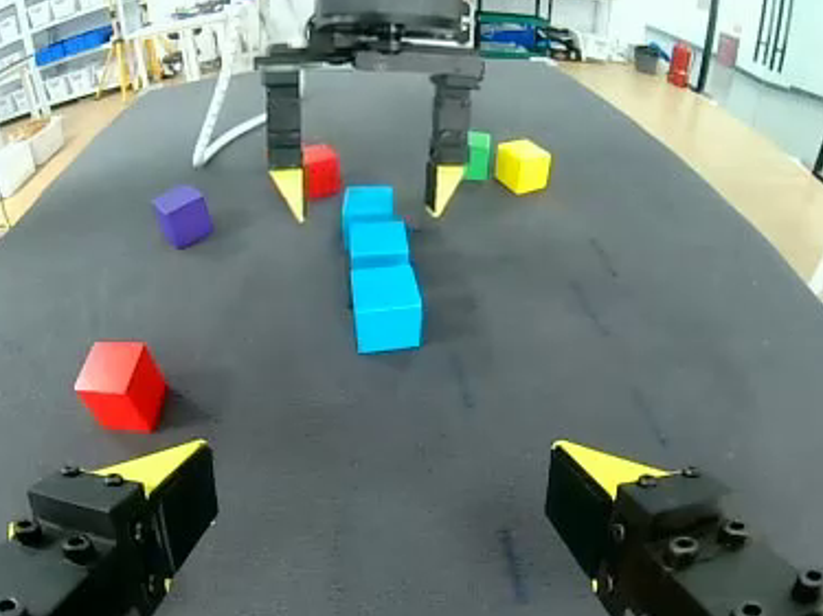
Could a parallel gripper set to 1 centimetre close around the light-blue cube at [387, 297]?

No

Which sits closer to the camera, the red cube at [117, 384] or the light-blue cube at [387, 297], in this frame?

The red cube

What's the 3D distance the light-blue cube at [387, 297] to the yellow cube at [523, 165]? No need to be exact.

18 centimetres

